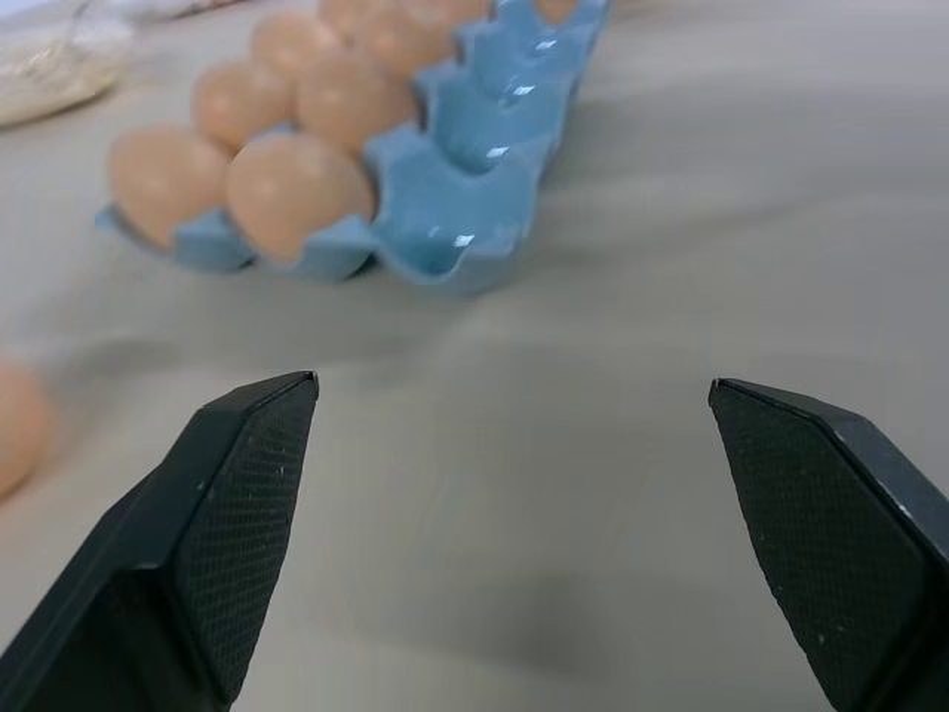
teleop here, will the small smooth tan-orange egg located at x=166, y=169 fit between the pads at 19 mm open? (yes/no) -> no
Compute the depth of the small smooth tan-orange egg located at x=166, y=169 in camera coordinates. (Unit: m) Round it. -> 0.19 m
